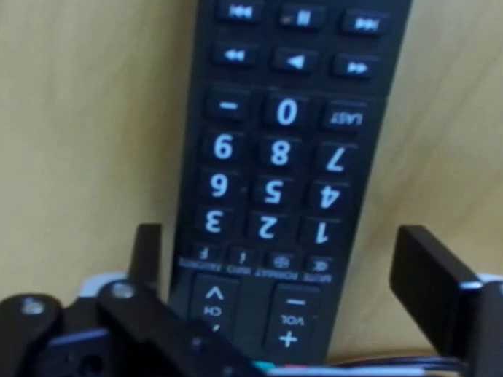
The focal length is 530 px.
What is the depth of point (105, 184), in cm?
17.4
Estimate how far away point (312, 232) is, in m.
0.144
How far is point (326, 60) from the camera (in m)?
0.129
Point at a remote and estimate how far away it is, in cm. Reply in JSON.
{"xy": [282, 133], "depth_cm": 13.6}
